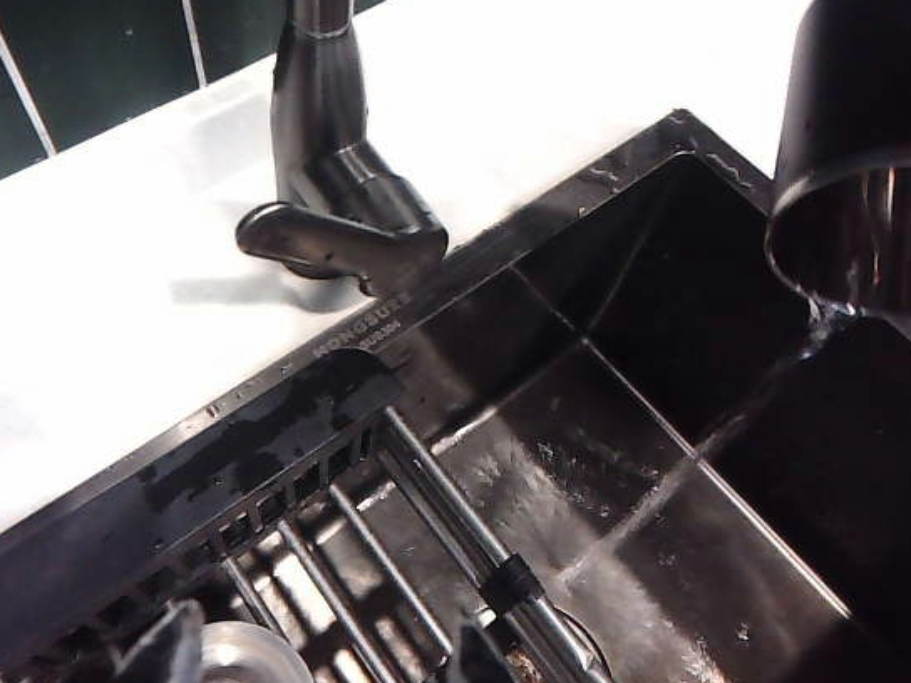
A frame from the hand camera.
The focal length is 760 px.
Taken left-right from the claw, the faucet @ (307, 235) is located 2 centimetres left.
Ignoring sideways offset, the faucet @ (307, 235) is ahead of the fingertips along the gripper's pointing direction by 17 centimetres.
